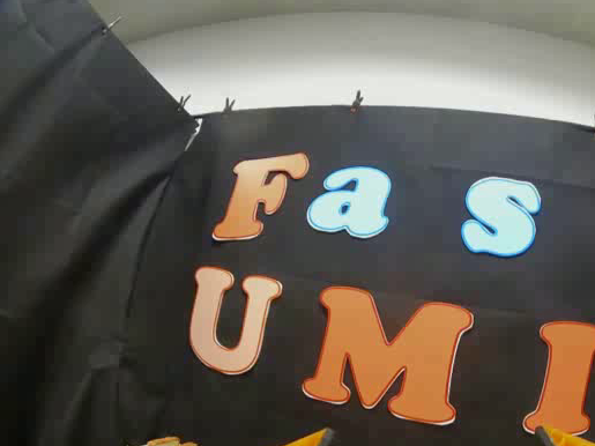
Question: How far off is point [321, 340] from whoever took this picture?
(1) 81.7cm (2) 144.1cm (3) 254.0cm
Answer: 1

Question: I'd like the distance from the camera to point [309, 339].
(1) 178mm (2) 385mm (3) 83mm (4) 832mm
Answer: 4

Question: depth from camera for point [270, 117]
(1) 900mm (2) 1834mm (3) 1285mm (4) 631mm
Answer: 3

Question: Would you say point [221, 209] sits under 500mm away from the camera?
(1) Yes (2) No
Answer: 2

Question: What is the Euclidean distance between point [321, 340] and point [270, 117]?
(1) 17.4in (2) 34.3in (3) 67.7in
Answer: 2

